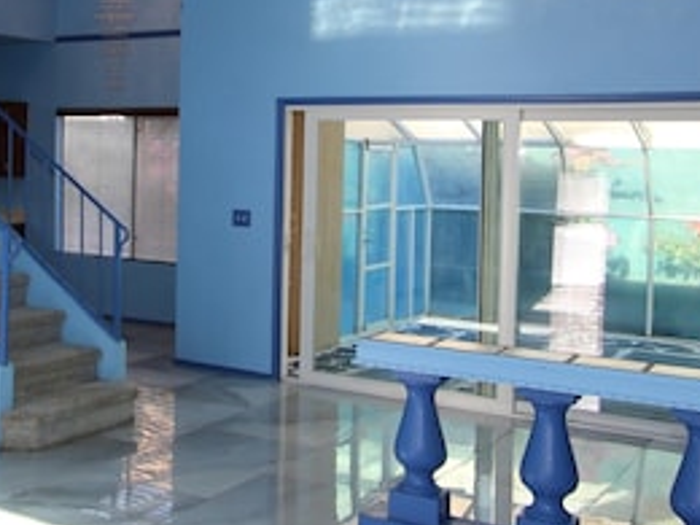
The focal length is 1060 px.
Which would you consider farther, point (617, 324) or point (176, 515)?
point (617, 324)

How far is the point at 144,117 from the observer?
31.4ft

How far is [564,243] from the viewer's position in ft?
22.7

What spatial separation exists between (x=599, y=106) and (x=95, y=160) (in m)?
5.22

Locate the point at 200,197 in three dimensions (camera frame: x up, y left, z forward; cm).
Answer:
(47, 109, 762)

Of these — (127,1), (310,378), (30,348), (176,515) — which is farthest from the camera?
(127,1)

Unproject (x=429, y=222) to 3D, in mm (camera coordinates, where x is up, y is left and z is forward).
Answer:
(302, -562, 7879)

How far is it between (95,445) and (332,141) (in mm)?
3112

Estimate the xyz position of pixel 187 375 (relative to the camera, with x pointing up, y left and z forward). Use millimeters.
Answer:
(-798, 1163, 7522)

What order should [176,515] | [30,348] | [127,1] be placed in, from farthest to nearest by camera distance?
[127,1], [30,348], [176,515]

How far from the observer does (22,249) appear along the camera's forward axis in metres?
6.43

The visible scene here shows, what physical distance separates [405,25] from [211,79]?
1.52m

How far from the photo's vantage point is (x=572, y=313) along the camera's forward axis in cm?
705

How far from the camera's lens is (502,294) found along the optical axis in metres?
6.83

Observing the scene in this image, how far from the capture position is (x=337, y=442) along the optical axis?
19.6 feet

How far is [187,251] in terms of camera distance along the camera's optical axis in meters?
7.71

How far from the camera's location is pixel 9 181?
9591 mm

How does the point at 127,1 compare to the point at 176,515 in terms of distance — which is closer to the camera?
the point at 176,515

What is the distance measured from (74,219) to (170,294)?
4.10ft

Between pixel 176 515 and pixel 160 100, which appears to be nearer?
pixel 176 515

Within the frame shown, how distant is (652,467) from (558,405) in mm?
2094

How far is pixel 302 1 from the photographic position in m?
7.14

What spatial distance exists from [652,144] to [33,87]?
5.81 m
